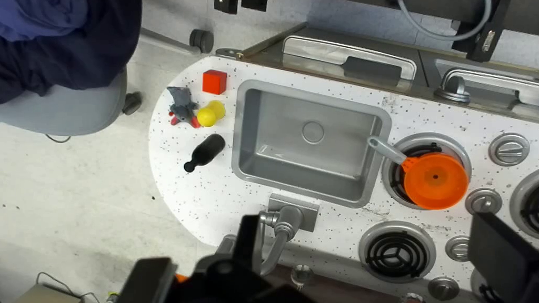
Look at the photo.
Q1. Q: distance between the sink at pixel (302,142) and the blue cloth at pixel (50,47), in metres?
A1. Around 0.486 m

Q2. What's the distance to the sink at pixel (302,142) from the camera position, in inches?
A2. Around 28.1 in

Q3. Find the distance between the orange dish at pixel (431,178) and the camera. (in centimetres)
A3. Around 59.3 cm

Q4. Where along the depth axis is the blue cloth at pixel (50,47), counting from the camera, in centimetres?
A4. Around 69.7 cm

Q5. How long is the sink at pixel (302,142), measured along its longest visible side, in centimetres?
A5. Around 25.1 cm

